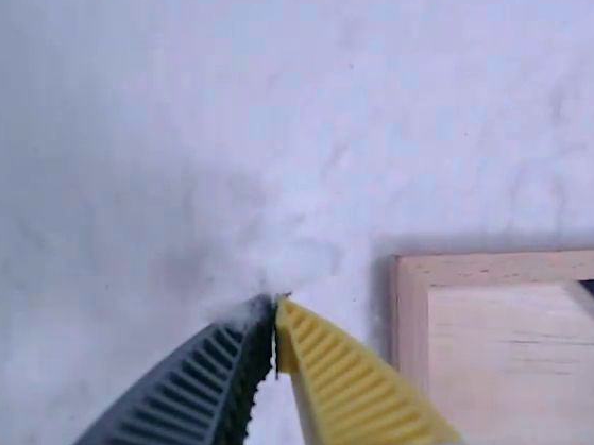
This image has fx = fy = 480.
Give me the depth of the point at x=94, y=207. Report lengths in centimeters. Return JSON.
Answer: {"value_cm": 15.0}
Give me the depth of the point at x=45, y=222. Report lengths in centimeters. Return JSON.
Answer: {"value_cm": 15.0}
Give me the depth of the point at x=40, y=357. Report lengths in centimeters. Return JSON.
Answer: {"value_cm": 15.1}
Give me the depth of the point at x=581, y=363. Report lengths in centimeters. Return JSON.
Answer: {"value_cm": 15.8}
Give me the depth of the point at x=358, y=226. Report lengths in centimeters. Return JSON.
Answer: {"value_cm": 15.4}
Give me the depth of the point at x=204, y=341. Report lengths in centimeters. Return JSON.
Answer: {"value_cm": 10.7}
